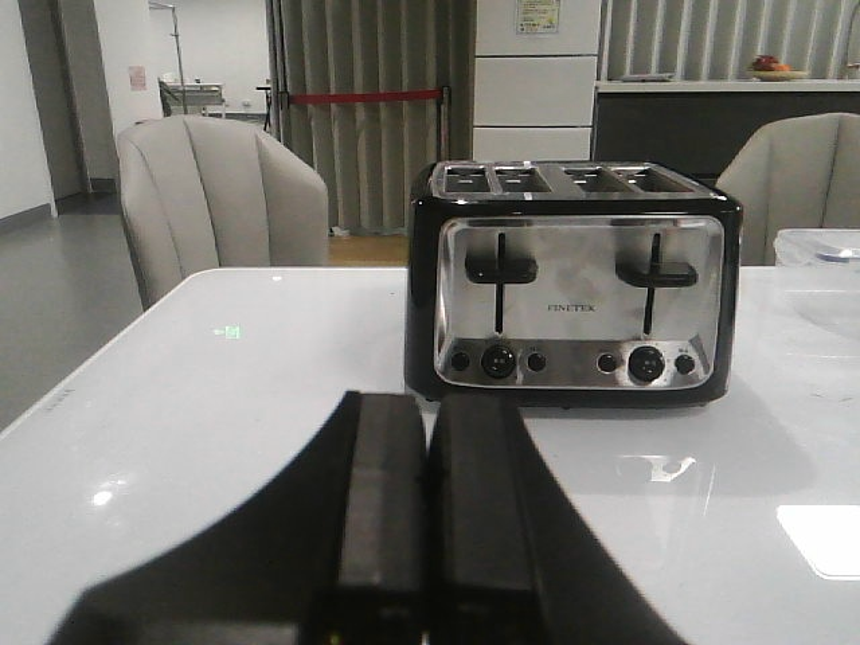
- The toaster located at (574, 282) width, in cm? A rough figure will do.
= 25
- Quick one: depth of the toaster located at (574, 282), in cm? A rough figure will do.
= 50
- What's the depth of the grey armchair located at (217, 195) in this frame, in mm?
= 1534
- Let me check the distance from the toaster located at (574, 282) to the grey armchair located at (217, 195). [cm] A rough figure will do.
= 121
